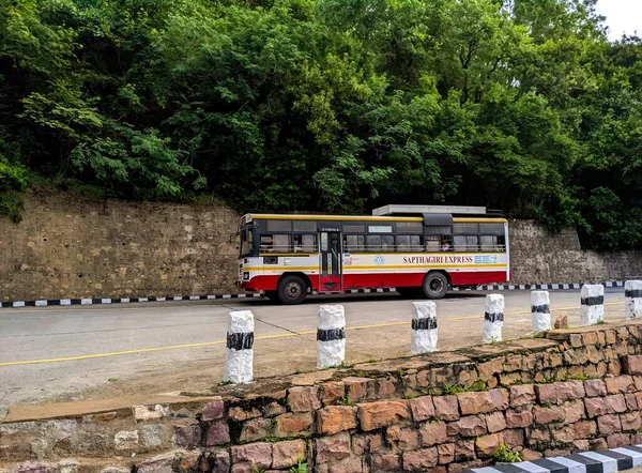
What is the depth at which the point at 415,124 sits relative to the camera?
66.0 feet

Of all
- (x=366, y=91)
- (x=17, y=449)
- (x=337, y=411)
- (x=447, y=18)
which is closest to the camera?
(x=17, y=449)

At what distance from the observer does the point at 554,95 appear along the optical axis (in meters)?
23.8

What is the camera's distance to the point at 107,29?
17891mm

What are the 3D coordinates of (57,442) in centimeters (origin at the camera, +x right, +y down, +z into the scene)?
(-196, 153, 341)

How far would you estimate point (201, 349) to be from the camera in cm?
696

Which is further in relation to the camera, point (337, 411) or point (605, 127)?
point (605, 127)

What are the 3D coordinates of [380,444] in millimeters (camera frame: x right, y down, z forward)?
(591, 2071, 4562)

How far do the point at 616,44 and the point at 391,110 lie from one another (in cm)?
2112

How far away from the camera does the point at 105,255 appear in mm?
17141

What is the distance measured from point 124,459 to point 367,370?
7.77 feet

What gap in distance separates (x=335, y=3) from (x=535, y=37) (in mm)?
14992

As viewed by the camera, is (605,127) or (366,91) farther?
(605,127)

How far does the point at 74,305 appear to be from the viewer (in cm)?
1586

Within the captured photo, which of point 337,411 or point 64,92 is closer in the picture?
point 337,411

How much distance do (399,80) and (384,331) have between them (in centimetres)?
1794

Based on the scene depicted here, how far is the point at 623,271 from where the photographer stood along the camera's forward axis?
25.1 metres

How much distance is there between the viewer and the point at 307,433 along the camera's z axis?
4246mm

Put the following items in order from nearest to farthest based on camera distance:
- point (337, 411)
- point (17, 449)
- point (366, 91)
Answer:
point (17, 449) < point (337, 411) < point (366, 91)

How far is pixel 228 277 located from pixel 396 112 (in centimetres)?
998

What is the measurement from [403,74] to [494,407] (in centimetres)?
2147

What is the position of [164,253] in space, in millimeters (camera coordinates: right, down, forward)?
(-6144, 650, 17969)

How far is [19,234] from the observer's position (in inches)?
627
